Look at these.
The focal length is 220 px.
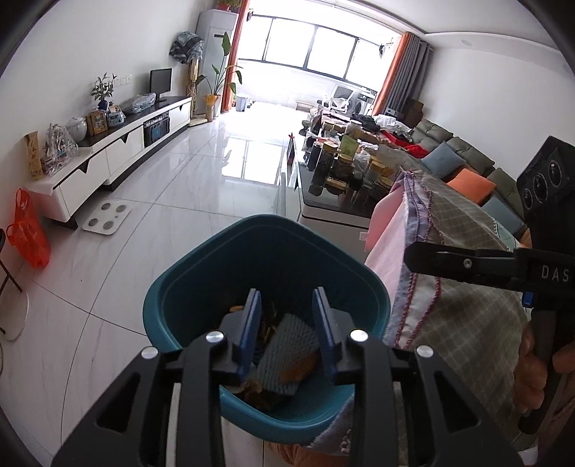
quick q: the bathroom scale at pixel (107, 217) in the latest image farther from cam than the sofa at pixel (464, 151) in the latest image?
No.
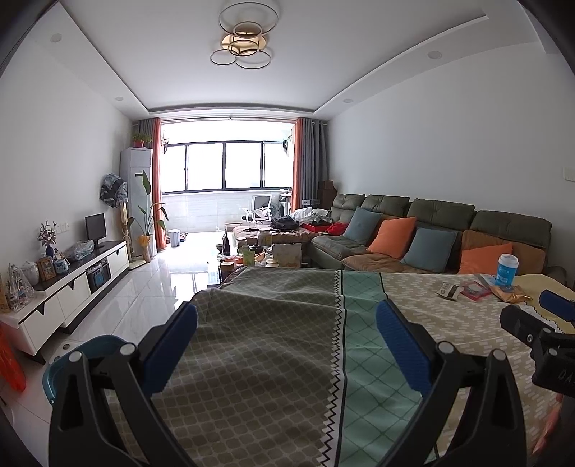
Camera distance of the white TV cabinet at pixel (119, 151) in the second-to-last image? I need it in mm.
1091 mm from the camera.
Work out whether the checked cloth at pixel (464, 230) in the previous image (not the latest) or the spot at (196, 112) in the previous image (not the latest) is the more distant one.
The spot at (196, 112) in the previous image (not the latest) sits farther back.
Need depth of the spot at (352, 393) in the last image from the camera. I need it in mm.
It's about 172 mm away.
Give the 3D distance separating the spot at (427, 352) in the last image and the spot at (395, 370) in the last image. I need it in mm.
It comes to 177 mm.
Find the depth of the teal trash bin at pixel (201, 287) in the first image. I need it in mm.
That's 226 mm.
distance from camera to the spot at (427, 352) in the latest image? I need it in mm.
That's 63 mm.
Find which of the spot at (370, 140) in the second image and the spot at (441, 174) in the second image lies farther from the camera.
The spot at (370, 140) in the second image is the more distant one.
